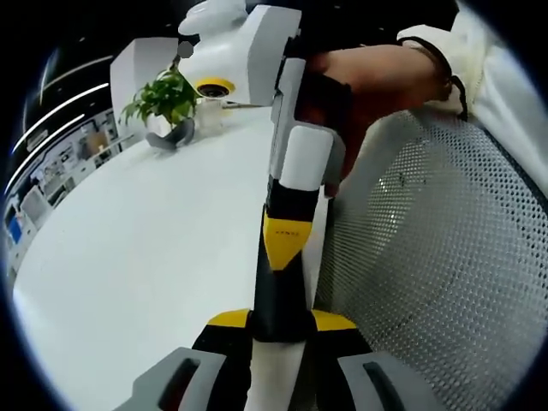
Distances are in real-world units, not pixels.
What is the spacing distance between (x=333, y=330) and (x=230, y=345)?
52 mm

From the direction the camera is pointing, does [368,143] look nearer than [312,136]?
No

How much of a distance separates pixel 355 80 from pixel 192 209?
0.239 metres

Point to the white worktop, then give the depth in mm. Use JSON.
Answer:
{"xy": [145, 248], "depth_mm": 174}

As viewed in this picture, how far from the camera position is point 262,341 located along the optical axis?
0.099 metres

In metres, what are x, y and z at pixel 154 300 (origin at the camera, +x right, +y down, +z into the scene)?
(-0.121, 0.077, 0.126)

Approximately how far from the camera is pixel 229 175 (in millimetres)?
300

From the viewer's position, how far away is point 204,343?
64 mm

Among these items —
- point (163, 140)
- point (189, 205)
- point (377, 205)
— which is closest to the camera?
point (377, 205)

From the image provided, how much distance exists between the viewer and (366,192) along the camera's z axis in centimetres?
16.5

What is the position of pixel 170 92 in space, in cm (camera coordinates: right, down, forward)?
(-36.4, -41.1, 39.2)

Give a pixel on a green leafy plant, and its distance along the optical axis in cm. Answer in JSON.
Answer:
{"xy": [168, 107], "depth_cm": 43.4}

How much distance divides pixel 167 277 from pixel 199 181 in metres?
0.194

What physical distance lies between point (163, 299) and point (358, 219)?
201mm

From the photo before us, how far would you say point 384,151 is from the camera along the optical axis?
15.4 cm

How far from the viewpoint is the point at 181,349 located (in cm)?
5.4

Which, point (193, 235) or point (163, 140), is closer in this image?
point (193, 235)

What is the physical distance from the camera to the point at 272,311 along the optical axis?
10.4 centimetres

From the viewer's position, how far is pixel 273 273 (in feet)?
0.393
